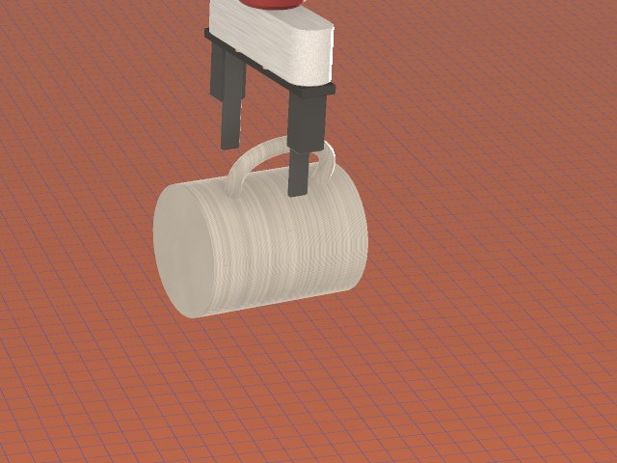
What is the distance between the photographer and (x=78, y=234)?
4258mm

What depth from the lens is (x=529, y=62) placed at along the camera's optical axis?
17.196 ft

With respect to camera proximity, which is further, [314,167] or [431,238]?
[431,238]

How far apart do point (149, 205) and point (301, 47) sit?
2977 mm

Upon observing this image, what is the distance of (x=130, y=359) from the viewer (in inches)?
149.89

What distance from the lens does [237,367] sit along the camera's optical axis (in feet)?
12.450

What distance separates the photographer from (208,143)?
4.704m

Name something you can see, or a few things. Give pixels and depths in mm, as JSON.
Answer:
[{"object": "mug", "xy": [259, 235], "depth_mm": 1488}]

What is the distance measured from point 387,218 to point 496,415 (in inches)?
30.52

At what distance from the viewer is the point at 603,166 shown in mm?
4678

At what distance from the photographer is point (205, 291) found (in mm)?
1489

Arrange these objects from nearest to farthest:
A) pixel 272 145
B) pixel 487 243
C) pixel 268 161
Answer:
pixel 272 145 < pixel 487 243 < pixel 268 161

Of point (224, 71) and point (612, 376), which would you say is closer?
point (224, 71)

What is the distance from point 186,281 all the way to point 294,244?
6.9cm

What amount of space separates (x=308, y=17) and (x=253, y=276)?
0.516 feet

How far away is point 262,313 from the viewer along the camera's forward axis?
3985 mm

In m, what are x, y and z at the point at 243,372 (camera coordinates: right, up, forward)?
(-0.097, -0.211, 3.780)

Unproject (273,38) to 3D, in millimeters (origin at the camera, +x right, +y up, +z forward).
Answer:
(-20, 111, 1452)
